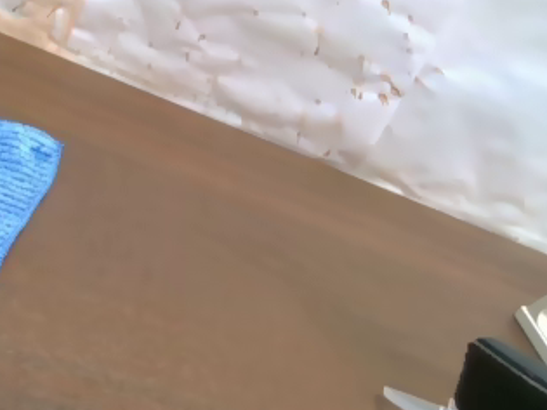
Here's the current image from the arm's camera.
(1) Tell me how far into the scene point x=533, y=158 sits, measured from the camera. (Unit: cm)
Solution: About 70.2 cm from the camera.
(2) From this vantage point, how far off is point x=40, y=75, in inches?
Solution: About 19.9 in from the camera.
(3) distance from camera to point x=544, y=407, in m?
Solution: 0.081 m from the camera.
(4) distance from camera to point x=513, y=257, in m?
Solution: About 0.705 m.
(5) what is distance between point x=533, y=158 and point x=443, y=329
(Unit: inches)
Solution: roughly 11.7 in
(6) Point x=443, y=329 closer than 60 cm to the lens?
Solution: Yes
